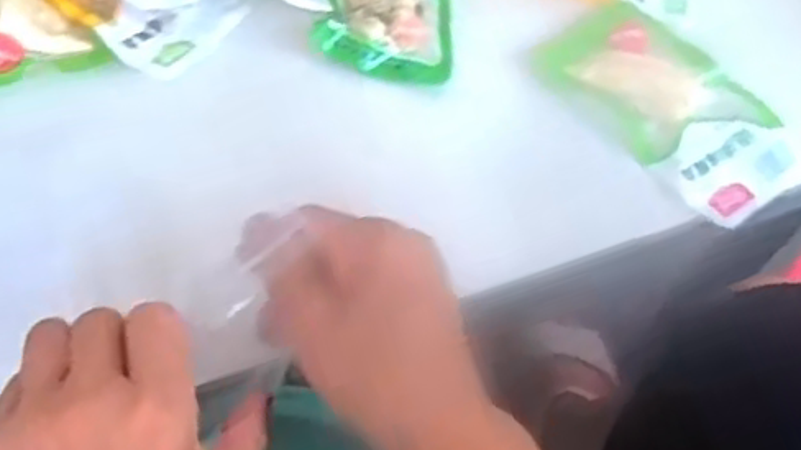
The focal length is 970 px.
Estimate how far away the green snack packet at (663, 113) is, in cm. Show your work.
Endpoints: (573, 22), (775, 195)
Real span ≈ 14.2 cm
Apparent span = √((775 − 573)² + (195 − 22)²) = 266 px
Depth = focal length × real span / apparent span = 970 × 14.2 / 266 = 51.8 cm
